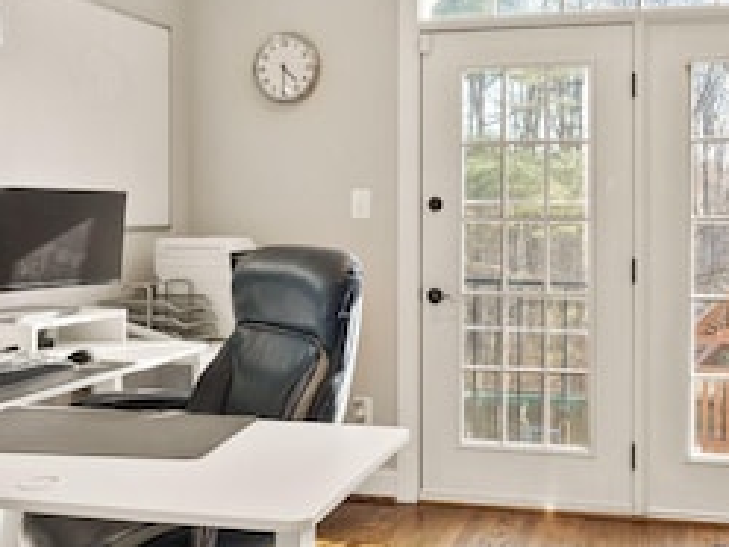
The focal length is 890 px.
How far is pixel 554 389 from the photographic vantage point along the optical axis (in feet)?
12.0

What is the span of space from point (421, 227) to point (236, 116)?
3.31 ft

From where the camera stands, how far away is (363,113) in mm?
3861

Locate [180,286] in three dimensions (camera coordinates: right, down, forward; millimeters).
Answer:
(-733, 43, 3778)

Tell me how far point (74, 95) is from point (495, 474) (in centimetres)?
224

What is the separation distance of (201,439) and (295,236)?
2155 mm

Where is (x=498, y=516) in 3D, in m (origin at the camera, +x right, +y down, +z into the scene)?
(0.56, 0.98, 3.68)

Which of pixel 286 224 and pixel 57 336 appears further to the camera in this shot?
pixel 286 224

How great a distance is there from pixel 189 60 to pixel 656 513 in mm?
2830

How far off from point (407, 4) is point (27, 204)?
1755 millimetres

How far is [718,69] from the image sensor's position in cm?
333

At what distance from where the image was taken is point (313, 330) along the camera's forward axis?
2284mm

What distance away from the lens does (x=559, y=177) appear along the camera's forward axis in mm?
3584

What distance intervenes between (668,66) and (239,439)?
2.39m

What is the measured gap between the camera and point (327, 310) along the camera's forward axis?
225cm

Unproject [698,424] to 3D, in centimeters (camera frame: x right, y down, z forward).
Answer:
(134, 60, 348)

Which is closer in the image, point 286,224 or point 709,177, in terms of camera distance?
point 709,177

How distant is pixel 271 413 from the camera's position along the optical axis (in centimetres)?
234

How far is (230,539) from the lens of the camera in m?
2.11

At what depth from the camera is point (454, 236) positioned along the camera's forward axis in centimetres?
376
